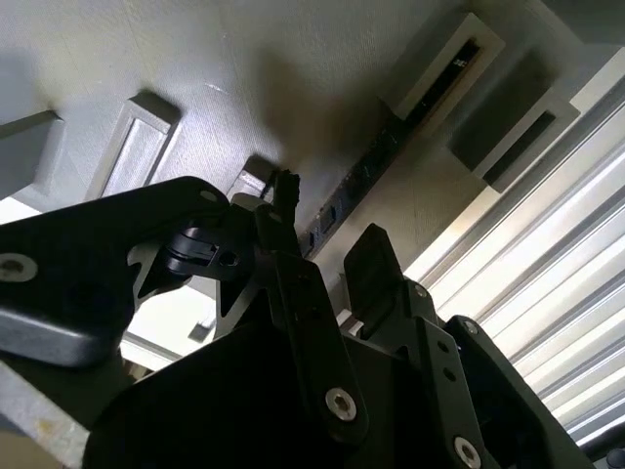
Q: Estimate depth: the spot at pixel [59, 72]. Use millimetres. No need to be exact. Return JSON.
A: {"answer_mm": 140}
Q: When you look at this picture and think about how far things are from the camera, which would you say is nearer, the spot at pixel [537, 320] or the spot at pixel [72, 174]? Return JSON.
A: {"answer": "spot at pixel [72, 174]"}
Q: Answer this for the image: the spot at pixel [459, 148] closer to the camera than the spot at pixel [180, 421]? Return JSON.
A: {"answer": false}
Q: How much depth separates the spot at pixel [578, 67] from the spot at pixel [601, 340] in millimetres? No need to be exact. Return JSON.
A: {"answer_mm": 77}
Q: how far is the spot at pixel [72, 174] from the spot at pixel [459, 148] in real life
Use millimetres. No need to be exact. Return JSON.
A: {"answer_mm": 158}
